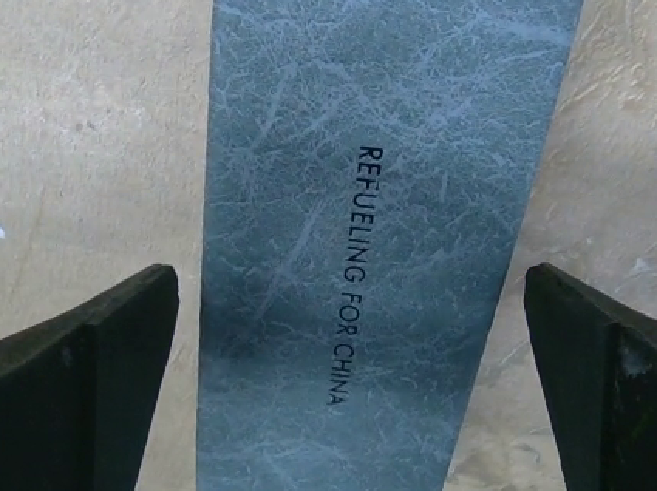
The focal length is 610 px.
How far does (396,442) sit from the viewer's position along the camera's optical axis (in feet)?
0.502

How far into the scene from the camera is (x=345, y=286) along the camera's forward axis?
0.132m

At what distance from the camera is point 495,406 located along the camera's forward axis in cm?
18.9

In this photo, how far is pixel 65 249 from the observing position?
17.3cm

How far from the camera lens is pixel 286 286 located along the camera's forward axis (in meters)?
0.133

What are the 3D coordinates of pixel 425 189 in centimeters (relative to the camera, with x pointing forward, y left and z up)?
(12.0, -1.9, 1.1)

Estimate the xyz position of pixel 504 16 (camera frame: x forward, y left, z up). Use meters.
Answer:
(0.104, -0.031, 0.040)

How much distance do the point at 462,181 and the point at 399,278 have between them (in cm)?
2.6

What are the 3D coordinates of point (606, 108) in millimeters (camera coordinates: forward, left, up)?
(143, -68, 33)

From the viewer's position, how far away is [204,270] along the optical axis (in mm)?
133

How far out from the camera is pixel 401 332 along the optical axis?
137 mm

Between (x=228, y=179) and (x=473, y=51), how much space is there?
2.10 inches

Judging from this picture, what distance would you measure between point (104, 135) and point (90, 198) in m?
0.019

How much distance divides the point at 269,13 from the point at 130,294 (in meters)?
0.062

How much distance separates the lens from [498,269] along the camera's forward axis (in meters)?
0.128

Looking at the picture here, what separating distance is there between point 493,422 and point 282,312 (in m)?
0.093

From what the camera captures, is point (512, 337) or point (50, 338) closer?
point (50, 338)

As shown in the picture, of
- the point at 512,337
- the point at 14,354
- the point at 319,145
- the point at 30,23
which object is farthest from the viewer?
the point at 512,337

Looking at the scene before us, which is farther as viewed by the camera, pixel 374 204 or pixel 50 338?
pixel 374 204

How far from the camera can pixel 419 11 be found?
0.342 ft

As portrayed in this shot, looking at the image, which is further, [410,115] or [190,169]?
[190,169]

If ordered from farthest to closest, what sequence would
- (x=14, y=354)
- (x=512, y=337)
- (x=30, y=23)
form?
(x=512, y=337) → (x=30, y=23) → (x=14, y=354)
